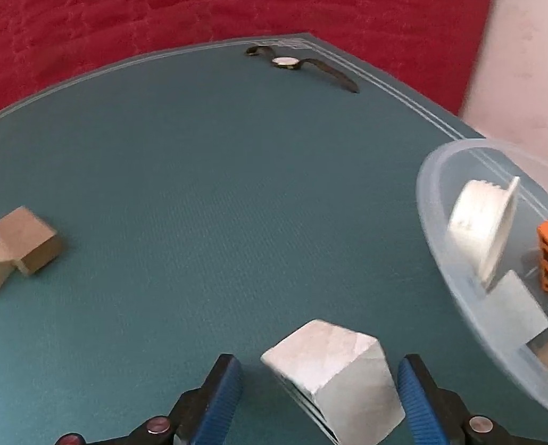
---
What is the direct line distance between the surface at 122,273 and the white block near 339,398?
4.8 inches
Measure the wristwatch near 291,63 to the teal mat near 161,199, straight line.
10.3 inches
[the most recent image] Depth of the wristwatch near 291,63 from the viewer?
14.5 inches
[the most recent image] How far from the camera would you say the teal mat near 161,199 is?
7.7 inches
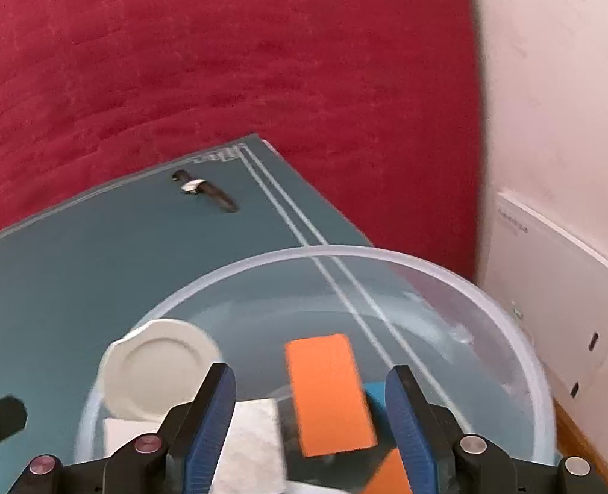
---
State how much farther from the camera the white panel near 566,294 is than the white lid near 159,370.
17.9 inches
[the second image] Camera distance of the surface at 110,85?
20.4 inches
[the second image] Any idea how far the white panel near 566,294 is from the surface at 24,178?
42.2 inches
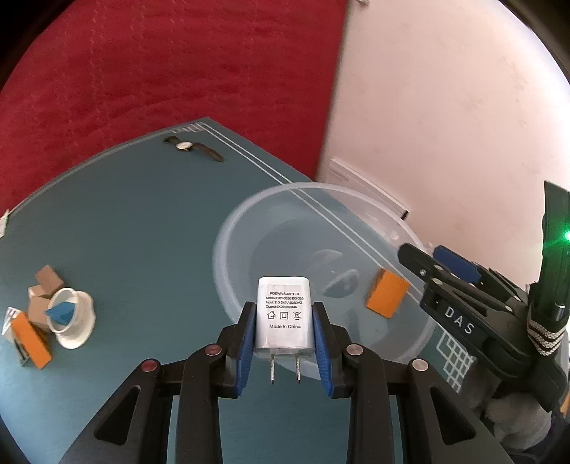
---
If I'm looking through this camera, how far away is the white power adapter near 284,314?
4.3 inches
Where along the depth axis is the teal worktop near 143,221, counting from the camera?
9.3 inches
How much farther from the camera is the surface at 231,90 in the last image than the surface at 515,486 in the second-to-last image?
16.8 inches
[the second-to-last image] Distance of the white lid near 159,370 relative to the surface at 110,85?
21.3 inches
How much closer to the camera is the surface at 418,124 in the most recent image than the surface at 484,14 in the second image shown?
4.0 inches
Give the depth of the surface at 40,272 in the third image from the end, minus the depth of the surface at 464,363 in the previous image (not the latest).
-1.1 inches
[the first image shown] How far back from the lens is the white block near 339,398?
3.6 inches
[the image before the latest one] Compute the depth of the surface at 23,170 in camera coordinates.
20.5 inches
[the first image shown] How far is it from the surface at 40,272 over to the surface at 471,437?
8.3 inches
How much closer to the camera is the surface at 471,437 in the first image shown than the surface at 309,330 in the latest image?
1.9 inches
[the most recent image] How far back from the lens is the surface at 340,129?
30.8 inches
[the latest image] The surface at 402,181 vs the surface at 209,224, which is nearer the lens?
the surface at 209,224
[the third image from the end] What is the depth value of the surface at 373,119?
11.1 inches
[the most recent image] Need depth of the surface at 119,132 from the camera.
14.4 inches
